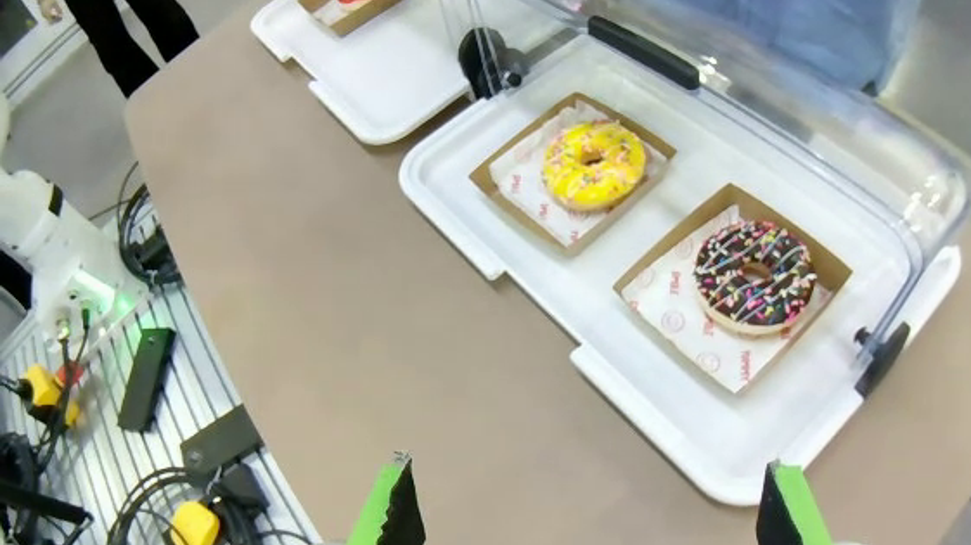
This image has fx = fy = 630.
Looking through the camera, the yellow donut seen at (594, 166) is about 540 mm away.
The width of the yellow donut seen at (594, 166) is 90 mm.
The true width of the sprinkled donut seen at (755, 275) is 94 mm.
